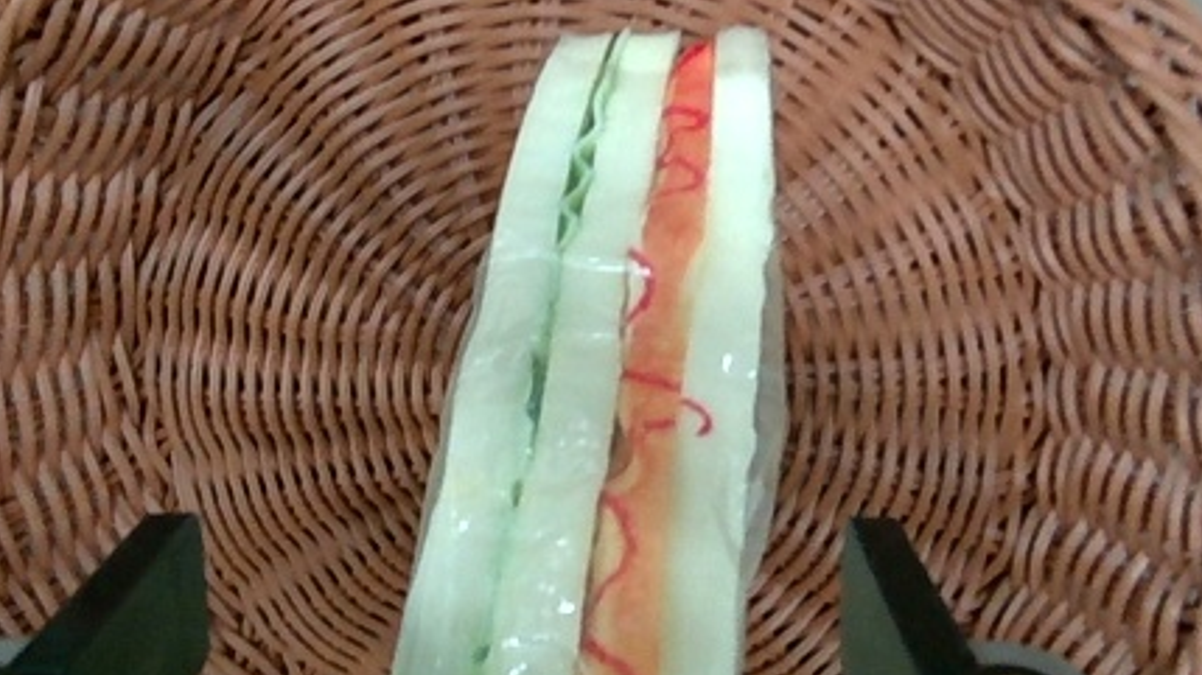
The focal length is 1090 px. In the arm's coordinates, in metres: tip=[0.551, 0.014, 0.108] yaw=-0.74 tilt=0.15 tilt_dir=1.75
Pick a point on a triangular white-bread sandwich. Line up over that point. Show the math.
Triangular white-bread sandwich: at (570, 631)
Where the gripper would land: (532, 533)
Gap right in the image ≈ 0.007 m
Gap up in the image ≈ -0.010 m
Image right, in the arm's axes = (cos(yaw), sin(yaw)) = (cos(-0.74), sin(-0.74)) = (0.738, -0.674)
Image up, in the arm's axes = (-sin(yaw), cos(yaw)) = (0.674, 0.738)
Move = gap right × image right + gap up × image up = 0.007 × (0.738, -0.674) + (-0.010) × (0.674, 0.738) = (-0.002, -0.012) m
New position = tip + move = (0.551, 0.014) + (-0.002, -0.012) = (0.549, 0.002) m
Distance to move = √((-0.002)² + (-0.012)²) = 0.012 m
Lined up to begin with (within 0.02 m)? 0.012 < 0.02, so yes
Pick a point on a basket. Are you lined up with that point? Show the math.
Basket: at (203, 169)
Where the gripper would land: (532, 533)
Gap right in the image ≈ -0.098 m
Gap up in the image ≈ 0.050 m
Image right, in the arm's axes = (cos(yaw), sin(yaw)) = (cos(-0.74), sin(-0.74)) = (0.738, -0.674)
Image up, in the arm's axes = (-sin(yaw), cos(yaw)) = (0.674, 0.738)
Move = gap right × image right + gap up × image up = -0.098 × (0.738, -0.674) + 0.050 × (0.674, 0.738) = (-0.039, 0.103) m
New position = tip + move = (0.551, 0.014) + (-0.039, 0.103) = (0.512, 0.117) m
Distance to move = √((-0.039)² + 0.103²) = 0.110 m
Lined up (within 0.02 m)? 0.110 ≥ 0.02, so no
